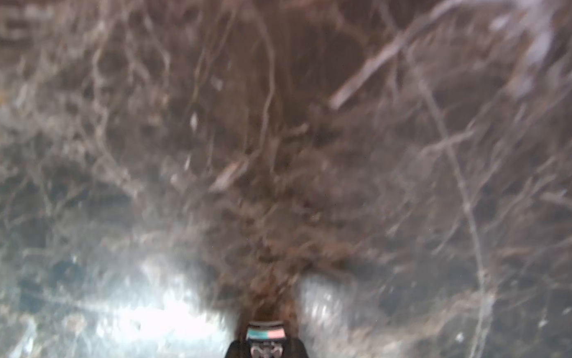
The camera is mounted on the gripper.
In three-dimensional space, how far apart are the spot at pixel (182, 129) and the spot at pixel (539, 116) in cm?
10.0 cm.
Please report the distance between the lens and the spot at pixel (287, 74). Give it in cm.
7.6 cm.
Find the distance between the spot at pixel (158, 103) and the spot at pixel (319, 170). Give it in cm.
4.8 cm.
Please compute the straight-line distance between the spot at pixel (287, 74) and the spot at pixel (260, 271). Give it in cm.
5.6 cm.
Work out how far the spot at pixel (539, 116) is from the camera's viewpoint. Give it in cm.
8.5 cm.
